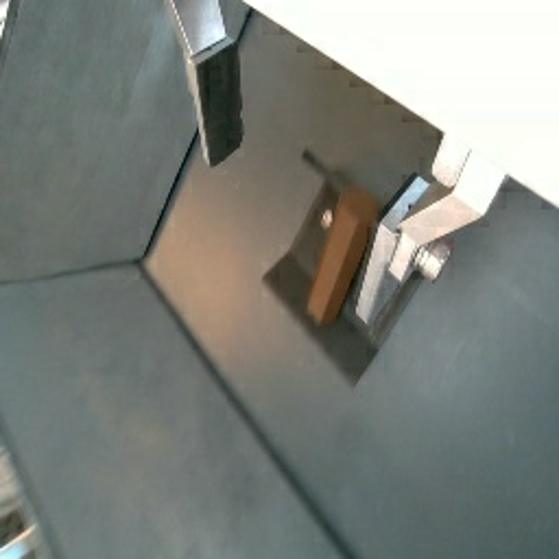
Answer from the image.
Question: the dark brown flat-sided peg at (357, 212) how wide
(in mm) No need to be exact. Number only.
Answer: 30

